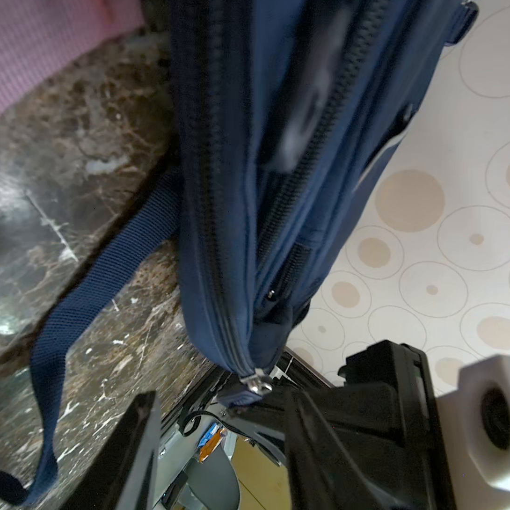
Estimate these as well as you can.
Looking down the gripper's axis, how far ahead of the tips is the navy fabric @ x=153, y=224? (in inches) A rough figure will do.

Still 2 inches.

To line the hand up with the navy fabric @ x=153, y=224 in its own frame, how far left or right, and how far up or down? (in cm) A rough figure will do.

It's 3 centimetres to the left and 3 centimetres up.

